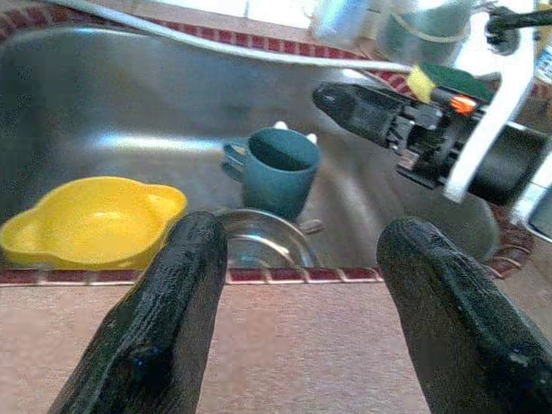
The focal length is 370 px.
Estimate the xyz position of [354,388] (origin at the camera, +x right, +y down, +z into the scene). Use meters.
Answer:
(0.031, 0.073, 0.143)

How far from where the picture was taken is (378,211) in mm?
429

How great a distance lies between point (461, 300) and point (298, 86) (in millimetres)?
413

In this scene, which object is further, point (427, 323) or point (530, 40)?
point (530, 40)

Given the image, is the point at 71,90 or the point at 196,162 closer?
the point at 71,90

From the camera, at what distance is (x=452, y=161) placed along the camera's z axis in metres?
0.211

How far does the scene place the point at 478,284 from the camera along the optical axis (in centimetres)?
6.9

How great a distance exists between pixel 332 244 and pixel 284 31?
10.85 inches

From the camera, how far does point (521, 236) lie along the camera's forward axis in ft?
0.812

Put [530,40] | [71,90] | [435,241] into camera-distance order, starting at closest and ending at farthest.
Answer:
1. [435,241]
2. [530,40]
3. [71,90]

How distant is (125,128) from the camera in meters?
0.434

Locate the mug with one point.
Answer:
(280,168)

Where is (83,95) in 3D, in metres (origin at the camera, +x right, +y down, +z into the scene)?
(-0.208, -0.121, 0.389)

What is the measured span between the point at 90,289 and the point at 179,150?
333 millimetres

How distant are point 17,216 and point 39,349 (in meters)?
0.199

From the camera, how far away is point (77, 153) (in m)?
0.404

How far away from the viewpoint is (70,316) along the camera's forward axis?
0.461 ft

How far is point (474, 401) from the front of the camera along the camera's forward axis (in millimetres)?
61
